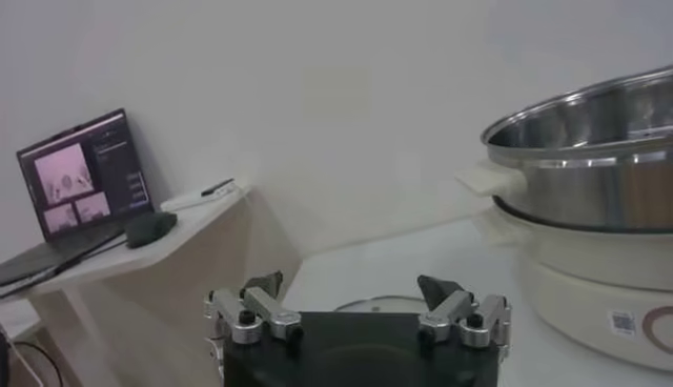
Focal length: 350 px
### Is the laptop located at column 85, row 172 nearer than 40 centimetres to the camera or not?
nope

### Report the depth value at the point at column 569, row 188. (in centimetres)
Close to 29.1 centimetres.

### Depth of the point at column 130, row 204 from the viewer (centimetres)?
Roughly 82.9 centimetres from the viewpoint.

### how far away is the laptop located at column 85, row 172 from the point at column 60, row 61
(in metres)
The distance is about 0.264 metres.

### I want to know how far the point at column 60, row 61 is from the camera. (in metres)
0.804 metres.

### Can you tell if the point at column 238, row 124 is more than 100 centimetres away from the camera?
nope

